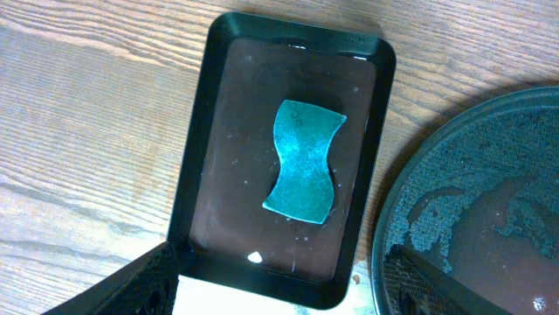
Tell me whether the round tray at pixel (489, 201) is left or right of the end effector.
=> right
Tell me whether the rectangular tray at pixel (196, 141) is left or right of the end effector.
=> left
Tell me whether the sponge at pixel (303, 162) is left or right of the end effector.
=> right
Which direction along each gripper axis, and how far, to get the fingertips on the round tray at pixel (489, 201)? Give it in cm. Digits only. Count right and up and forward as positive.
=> 22.2, -10.1, 17.8
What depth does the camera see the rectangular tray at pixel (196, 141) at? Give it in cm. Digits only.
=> 30.7
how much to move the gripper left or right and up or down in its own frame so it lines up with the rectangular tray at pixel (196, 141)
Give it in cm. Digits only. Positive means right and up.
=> -9.1, -4.7
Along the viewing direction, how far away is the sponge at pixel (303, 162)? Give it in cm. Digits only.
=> 29.2
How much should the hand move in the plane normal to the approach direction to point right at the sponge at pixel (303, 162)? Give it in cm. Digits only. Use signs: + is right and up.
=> 2.3, -6.0
